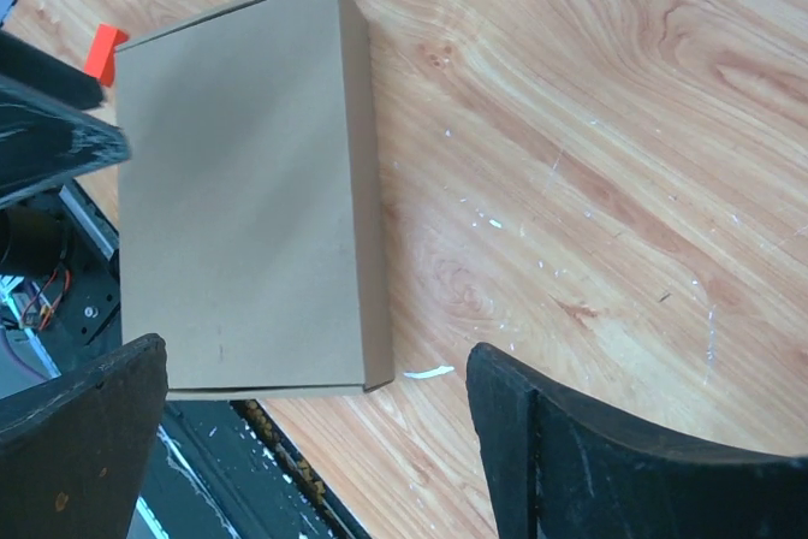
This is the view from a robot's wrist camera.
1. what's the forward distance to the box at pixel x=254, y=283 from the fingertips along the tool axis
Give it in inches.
Approximately 5.1 inches.
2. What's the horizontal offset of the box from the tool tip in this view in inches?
Left 1.8 inches.
